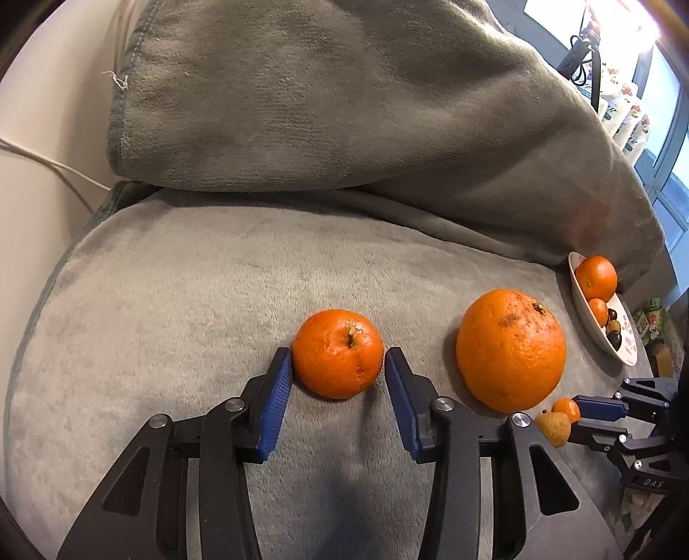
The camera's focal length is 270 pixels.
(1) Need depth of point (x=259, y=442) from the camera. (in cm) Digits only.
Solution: 6.4
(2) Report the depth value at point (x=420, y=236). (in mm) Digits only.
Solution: 212
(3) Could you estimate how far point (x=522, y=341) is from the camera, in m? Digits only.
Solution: 0.103
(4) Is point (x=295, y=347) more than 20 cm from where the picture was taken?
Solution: no
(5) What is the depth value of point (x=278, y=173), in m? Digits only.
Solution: 0.163
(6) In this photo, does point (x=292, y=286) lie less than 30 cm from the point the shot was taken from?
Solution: yes
